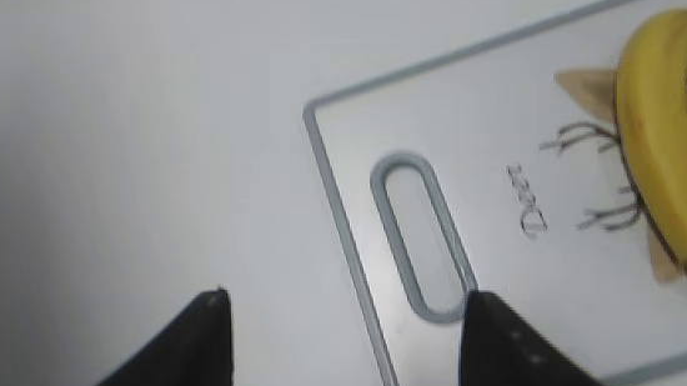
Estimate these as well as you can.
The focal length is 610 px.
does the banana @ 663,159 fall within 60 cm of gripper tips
Yep.
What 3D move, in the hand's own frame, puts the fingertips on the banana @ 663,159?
Right: 16.8 cm, down: 3.4 cm, forward: 20.4 cm.
